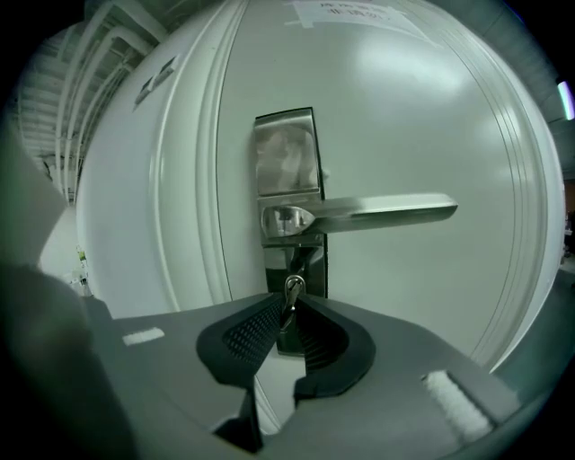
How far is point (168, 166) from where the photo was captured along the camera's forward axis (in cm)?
14.2

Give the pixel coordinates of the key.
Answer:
[292,290]

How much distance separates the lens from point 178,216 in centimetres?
15.0

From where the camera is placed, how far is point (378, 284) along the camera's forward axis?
0.129 m

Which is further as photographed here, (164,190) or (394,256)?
(164,190)

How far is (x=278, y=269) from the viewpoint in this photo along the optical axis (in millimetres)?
138

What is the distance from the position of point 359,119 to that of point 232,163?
0.487 feet

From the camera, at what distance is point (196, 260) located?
15.7 centimetres

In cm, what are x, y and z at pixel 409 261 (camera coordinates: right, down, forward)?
(13.3, 3.7, 11.9)

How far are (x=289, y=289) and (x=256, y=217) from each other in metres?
0.086

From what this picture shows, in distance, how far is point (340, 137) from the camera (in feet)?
0.385

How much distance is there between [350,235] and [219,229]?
0.148m

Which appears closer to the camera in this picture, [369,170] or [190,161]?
[369,170]

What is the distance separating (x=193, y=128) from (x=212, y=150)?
5.4 cm

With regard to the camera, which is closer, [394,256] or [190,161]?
[394,256]

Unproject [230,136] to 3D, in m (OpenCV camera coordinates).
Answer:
(-0.070, -0.111, 0.138)

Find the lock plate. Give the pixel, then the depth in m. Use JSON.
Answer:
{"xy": [288, 162], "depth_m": 0.124}

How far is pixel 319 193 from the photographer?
0.123 metres

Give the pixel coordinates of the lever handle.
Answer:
(378, 213)

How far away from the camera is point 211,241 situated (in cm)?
15.5
